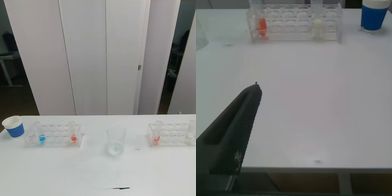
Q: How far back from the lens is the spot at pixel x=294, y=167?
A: about 0.244 m
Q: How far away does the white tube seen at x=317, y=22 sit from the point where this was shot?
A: about 0.444 m
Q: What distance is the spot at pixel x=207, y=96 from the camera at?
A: about 0.357 m
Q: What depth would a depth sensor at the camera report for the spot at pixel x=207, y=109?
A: about 0.334 m
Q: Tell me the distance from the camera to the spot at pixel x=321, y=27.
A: about 0.447 m
